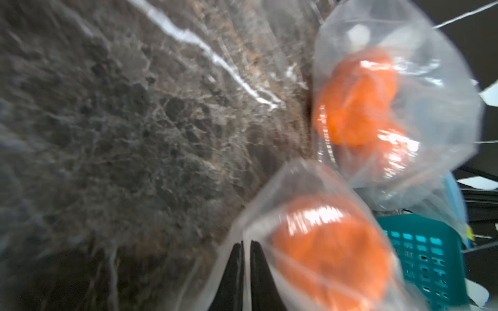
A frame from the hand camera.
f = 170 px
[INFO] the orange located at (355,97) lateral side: Right.
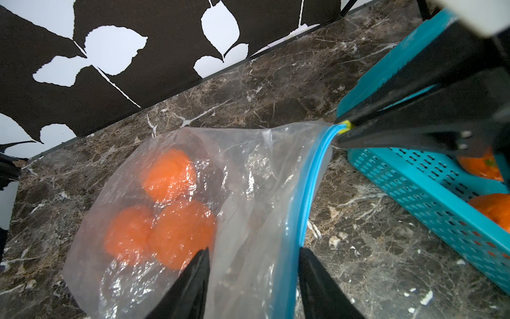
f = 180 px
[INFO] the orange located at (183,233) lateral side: Left.
